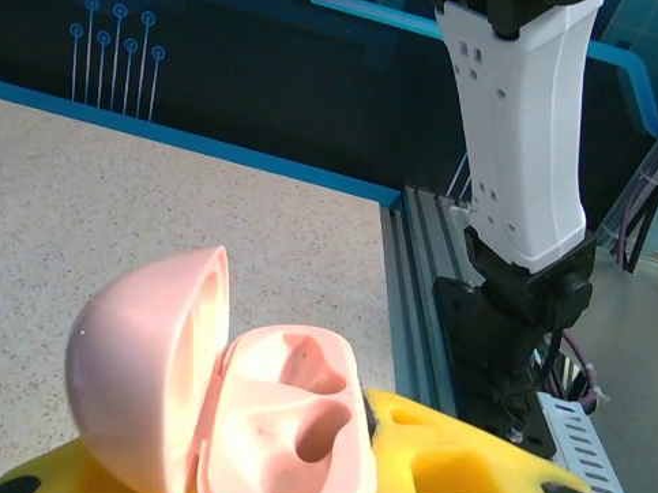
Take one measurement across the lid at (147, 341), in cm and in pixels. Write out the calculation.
Actual size ≈ 2.9 cm
Edges: (113, 473), (169, 258)
Size in pixels = √((169 - 113)² + (473 - 258)²) = 222 px
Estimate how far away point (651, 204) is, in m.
0.687
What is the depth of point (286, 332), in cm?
8.8
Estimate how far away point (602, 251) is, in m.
0.714
